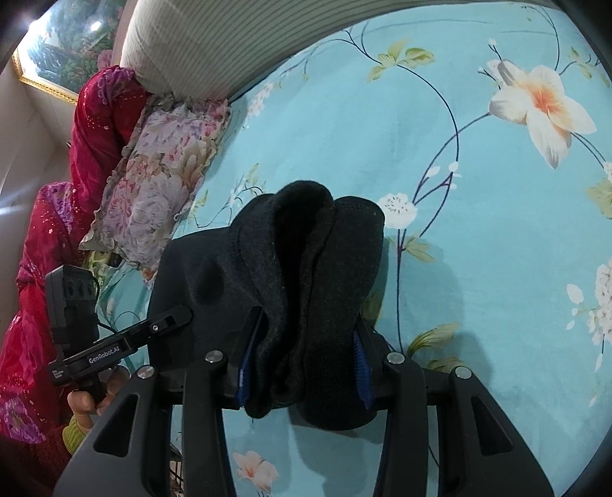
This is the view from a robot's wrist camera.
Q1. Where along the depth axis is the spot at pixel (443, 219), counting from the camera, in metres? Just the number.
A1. 0.129

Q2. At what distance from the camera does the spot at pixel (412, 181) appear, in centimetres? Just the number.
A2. 14.8

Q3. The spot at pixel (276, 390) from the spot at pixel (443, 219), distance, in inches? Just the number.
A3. 5.3

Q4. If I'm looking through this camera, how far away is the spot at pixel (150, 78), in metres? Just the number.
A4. 0.320

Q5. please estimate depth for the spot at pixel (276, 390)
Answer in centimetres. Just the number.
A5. 8.9

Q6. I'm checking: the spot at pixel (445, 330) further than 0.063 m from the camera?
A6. Yes

